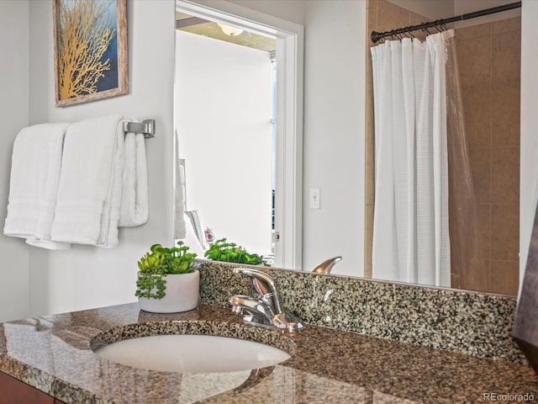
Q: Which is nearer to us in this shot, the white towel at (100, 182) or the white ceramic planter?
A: the white ceramic planter
